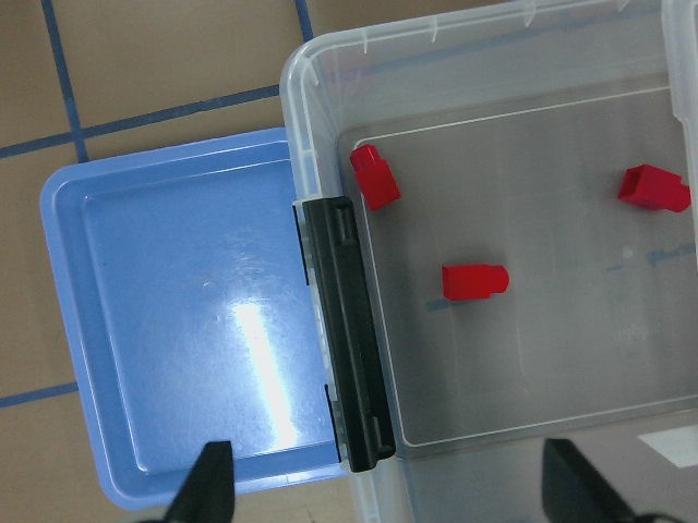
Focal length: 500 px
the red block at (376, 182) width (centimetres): 3
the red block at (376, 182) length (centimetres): 6
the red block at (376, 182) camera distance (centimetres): 46
